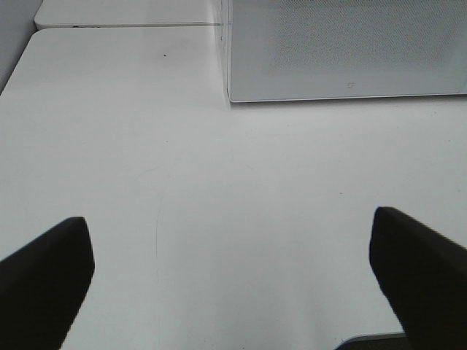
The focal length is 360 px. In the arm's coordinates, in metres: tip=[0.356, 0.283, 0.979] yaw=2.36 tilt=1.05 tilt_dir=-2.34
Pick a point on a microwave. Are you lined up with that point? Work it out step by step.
Microwave: pixel (289, 49)
Where the gripper would land if it went straight down: below the image
Gap right in the image ≈ 0.078 m
Gap up in the image ≈ 0.365 m
Image right, in the arm's axes = (cos(yaw), sin(yaw)) = (cos(2.36), sin(2.36)) = (-0.710, 0.704)
Image up, in the arm's axes = (-sin(yaw), cos(yaw)) = (-0.704, -0.710)
Move = gap right · image right + gap up · image up = 0.078 · (-0.710, 0.704) + 0.365 · (-0.704, -0.710) = (-0.312, -0.204) m
New position = tip + move = (0.356, 0.283) + (-0.312, -0.204) = (0.044, 0.079) m
Length of the move = √((-0.312)² + (-0.204)²) = 0.373 m
Lined up (within 0.02 m)? 0.373 ≥ 0.02, so no
